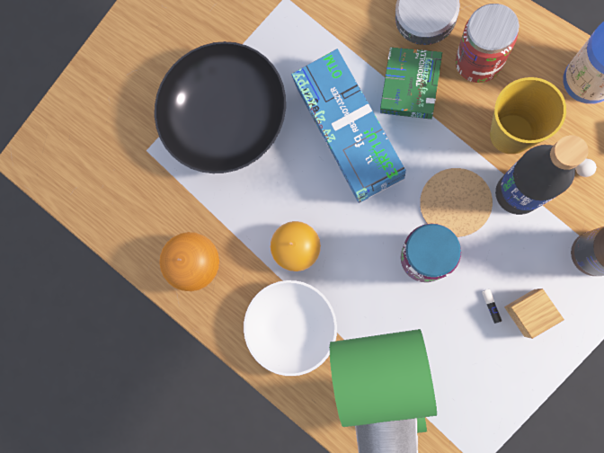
From the cup at pixel (527, 115) to the spot at (527, 96) it is 4.8cm.
From the block at pixel (534, 313) to the spot at (396, 229) it is 20.2cm.
From the battery at pixel (492, 306) to the bowl at pixel (289, 328) it is 26.8cm.
From the spot at (266, 349) to the spot at (161, 265) it is 18.3cm.
